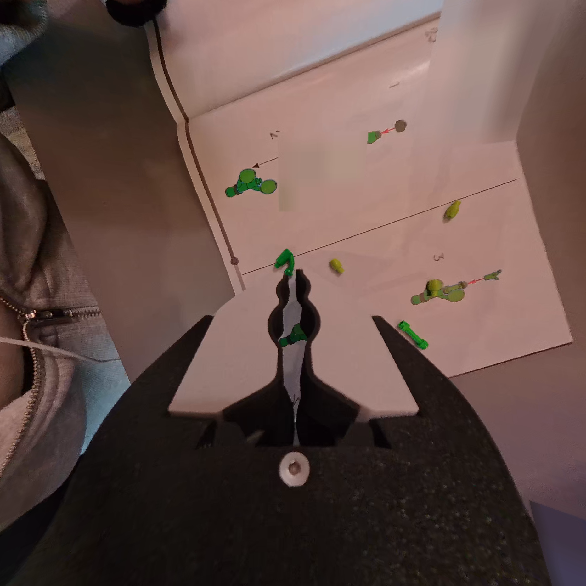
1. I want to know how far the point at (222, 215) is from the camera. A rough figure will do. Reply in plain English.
The point at (222, 215) sits about 0.15m away.
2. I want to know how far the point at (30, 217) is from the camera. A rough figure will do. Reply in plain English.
The point at (30, 217) sits about 0.16m away.
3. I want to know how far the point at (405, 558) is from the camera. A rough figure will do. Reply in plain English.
The point at (405, 558) sits about 0.04m away.
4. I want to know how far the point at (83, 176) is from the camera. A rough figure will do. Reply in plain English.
The point at (83, 176) sits about 0.16m away.
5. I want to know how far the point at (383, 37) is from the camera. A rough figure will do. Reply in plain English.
The point at (383, 37) sits about 0.14m away.
